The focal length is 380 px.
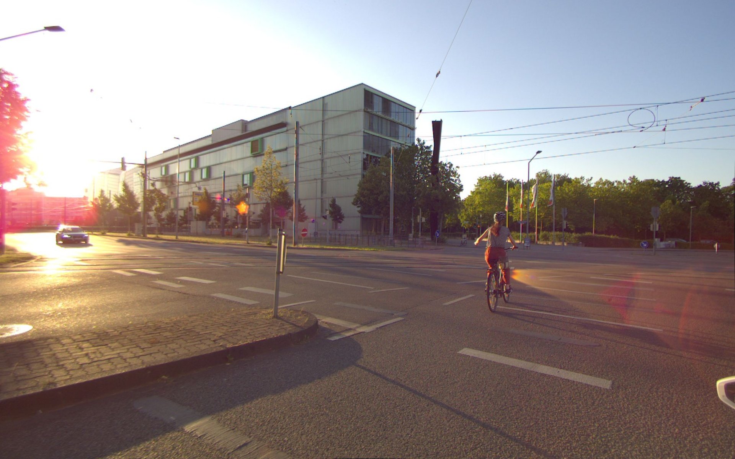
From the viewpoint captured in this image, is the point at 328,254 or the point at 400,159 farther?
the point at 400,159

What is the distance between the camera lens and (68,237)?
32.4 metres

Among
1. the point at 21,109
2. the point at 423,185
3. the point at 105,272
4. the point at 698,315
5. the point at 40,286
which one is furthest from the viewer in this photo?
the point at 423,185

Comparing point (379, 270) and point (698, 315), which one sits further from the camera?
point (379, 270)

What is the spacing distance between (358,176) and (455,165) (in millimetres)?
13796

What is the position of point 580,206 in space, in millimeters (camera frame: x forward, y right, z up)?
(69167, 38586, 4551)

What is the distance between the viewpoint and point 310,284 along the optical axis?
27.2 feet

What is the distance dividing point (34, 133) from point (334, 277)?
28.2 m

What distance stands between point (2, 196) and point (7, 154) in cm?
219

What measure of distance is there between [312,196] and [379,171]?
79.1 ft

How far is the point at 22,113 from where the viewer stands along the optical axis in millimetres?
23538

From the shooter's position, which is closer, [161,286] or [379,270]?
[161,286]

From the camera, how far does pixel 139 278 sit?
29.6 feet

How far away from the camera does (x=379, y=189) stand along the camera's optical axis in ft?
171

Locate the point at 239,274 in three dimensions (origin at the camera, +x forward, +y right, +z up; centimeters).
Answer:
(961, -335, -104)

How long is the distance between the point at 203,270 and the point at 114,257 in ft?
18.3

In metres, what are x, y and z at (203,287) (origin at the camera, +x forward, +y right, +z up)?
(7.73, -3.43, -1.09)

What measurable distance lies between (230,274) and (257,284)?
6.60 ft

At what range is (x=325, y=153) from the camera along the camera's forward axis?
71.7m

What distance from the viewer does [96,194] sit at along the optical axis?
5774cm

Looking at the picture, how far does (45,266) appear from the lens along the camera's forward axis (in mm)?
10759

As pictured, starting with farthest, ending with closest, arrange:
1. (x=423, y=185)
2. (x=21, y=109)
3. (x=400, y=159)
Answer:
(x=400, y=159), (x=423, y=185), (x=21, y=109)

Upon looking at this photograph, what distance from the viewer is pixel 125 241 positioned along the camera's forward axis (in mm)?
27982
